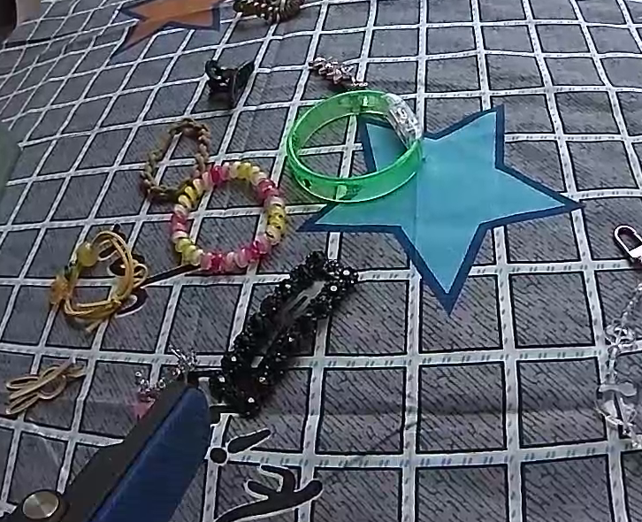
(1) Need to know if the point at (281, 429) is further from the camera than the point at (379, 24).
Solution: no
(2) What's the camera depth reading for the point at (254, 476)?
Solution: It's roughly 20.3 centimetres from the lens.
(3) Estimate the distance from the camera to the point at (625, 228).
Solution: Estimated at 22.8 centimetres.
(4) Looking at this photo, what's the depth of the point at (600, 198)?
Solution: Roughly 24.3 centimetres from the viewpoint.
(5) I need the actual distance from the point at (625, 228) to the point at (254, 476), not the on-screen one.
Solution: Around 20.0 centimetres, point to point.
